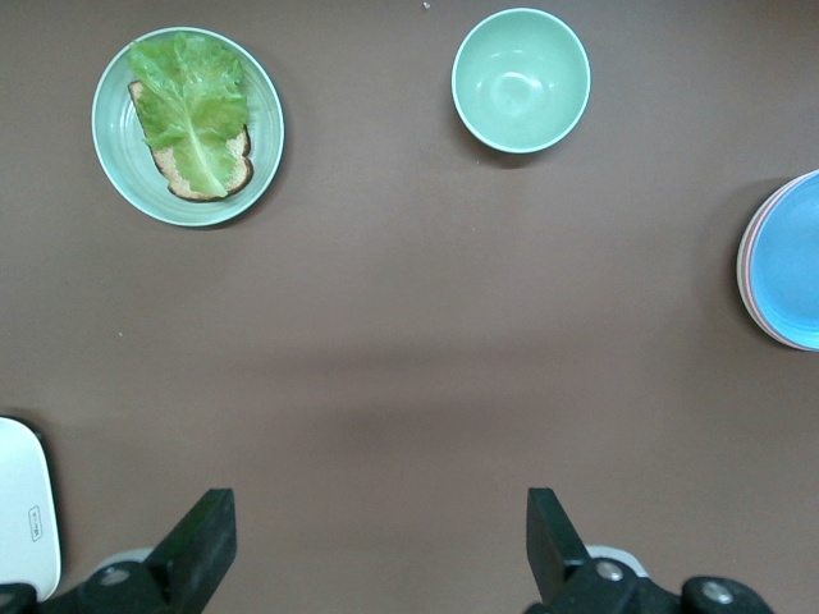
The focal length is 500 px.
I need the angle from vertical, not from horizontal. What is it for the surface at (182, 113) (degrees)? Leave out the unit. 82
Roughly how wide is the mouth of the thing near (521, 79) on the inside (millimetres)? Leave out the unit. 125
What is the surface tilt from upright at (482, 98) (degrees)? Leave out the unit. 74
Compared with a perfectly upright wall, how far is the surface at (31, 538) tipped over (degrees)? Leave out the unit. 51
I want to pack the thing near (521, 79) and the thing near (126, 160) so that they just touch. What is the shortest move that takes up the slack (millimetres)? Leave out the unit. 177
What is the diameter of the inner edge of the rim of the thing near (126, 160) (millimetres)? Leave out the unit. 191
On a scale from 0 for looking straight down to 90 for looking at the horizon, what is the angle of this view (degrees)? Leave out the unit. 7
